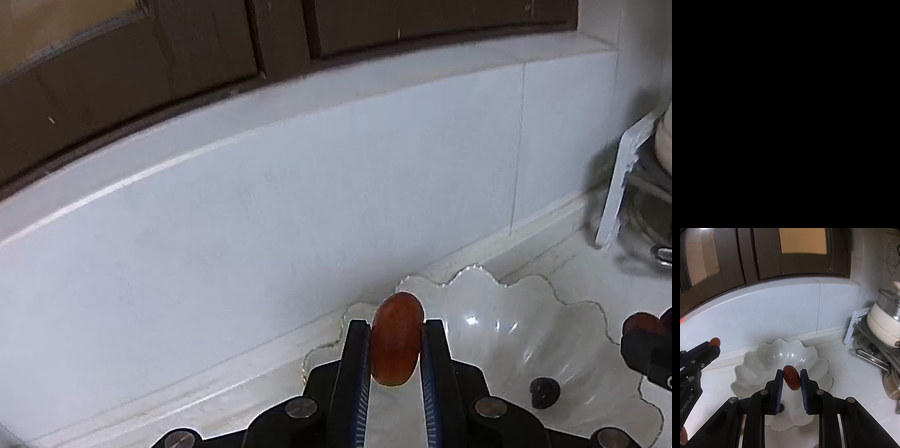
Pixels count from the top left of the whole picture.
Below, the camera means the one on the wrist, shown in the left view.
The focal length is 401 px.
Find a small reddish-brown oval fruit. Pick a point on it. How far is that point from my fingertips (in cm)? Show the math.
Where the fingertips would meet: at (393, 334), depth ≈ 13.1 cm
Small reddish-brown oval fruit: at (396, 350), depth ≈ 11.5 cm
Forward = object depth - fingertip depth = 11.5 - 13.1 = -1.6 cm
Right of the fingertips ≈ 0.1 cm
Down from the fingertips ≈ 0.0 cm
Total distance = √(forward² + right² + down²) = √((-1.6)² + 0.1² + 0.0²) = 1.6 cm
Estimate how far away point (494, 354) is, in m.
0.358
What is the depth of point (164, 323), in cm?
26.5
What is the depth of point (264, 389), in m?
0.335
